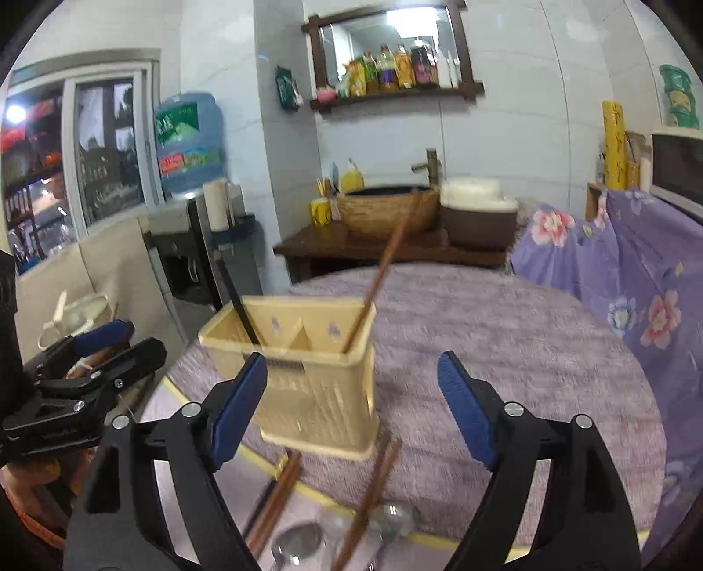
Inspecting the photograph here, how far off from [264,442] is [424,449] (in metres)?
0.180

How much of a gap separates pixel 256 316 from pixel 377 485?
0.676ft

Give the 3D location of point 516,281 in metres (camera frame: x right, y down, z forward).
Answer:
(0.352, -0.005, 0.507)

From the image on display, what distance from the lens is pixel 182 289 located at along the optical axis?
3.265ft

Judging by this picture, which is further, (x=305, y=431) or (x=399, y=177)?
(x=399, y=177)

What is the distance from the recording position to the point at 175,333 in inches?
41.06

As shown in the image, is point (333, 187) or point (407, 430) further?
point (333, 187)

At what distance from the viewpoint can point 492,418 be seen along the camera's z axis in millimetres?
69

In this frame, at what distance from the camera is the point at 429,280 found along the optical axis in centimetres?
56.7

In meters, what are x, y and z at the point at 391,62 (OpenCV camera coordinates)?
(0.162, -0.914, 0.829)

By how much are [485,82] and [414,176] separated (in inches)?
21.90

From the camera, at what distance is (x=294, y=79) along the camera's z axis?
0.925 m

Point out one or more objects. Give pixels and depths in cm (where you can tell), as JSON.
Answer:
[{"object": "brown chopstick", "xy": [382, 272]}, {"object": "cream two-compartment utensil holder", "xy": [317, 395], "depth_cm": 19.3}, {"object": "black chopstick", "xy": [237, 303], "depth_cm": 24.3}]

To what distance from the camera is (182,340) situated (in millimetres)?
1079

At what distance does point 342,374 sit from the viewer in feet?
0.564

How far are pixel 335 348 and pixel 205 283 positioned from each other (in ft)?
2.730

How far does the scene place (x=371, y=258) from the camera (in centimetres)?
83.8
